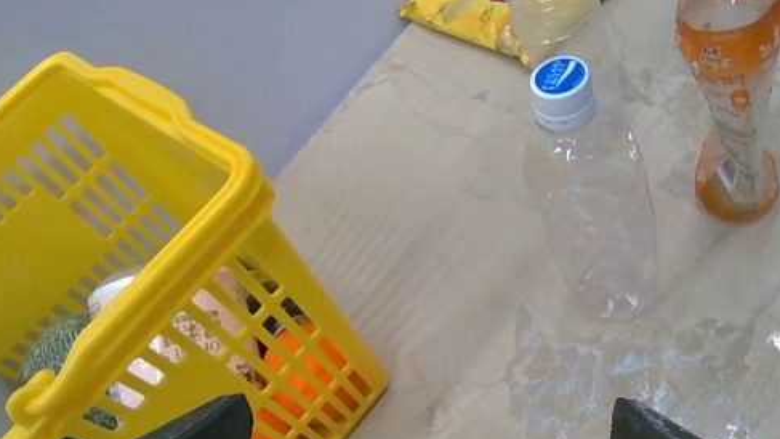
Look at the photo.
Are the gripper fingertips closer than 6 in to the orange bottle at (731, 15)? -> nope
